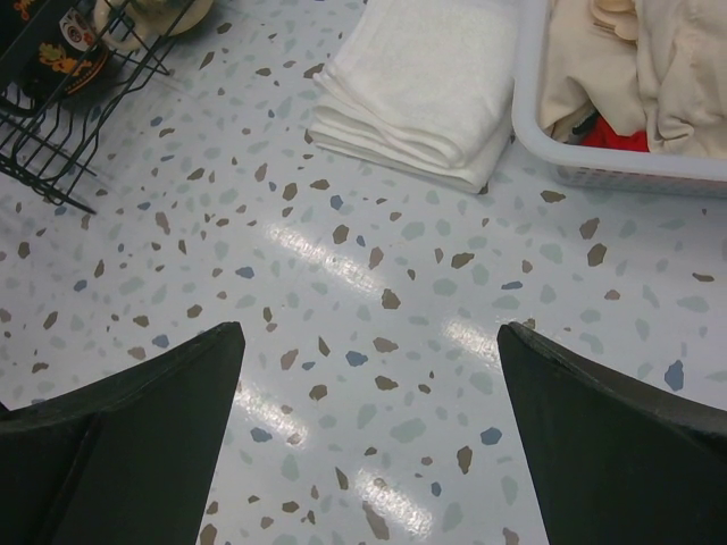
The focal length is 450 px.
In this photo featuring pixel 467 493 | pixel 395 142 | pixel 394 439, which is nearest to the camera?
pixel 467 493

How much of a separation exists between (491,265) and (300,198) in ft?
0.62

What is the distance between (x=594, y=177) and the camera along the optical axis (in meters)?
0.33

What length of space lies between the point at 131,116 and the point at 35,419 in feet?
1.75

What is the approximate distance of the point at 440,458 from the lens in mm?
338

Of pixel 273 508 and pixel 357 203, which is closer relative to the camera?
pixel 273 508

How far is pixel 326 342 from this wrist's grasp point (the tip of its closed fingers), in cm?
23.9

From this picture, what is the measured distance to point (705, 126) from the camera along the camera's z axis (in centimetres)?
24.9

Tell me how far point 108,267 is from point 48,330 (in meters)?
0.09

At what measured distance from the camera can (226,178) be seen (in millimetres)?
453

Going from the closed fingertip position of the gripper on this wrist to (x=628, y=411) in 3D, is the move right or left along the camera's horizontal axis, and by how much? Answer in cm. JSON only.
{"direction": "right", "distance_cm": 4.5}

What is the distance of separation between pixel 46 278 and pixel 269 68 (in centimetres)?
32.8

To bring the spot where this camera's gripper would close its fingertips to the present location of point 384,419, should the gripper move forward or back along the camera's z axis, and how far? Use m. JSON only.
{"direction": "forward", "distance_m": 0.205}

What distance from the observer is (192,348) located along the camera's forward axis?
0.12 metres

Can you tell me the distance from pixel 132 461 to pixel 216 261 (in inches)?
14.37

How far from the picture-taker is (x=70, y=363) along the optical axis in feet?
1.42

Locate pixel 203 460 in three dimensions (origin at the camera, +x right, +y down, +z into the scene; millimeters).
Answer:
(-44, 48, 116)

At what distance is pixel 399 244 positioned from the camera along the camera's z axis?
393 millimetres

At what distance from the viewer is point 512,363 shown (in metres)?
0.14

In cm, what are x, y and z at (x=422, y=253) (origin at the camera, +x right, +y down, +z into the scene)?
(4.3, -2.2, 38.6)

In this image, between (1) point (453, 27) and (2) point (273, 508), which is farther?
(1) point (453, 27)

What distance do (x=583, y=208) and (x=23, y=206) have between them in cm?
59.2

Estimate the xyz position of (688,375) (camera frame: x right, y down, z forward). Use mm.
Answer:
(227, 69, 317)

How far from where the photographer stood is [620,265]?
0.35m

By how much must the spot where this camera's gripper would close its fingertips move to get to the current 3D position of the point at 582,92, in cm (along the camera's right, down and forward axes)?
(13.3, -13.5, 12.9)

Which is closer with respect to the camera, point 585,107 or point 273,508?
point 585,107

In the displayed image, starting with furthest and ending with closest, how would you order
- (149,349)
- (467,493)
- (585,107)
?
(149,349) → (467,493) → (585,107)
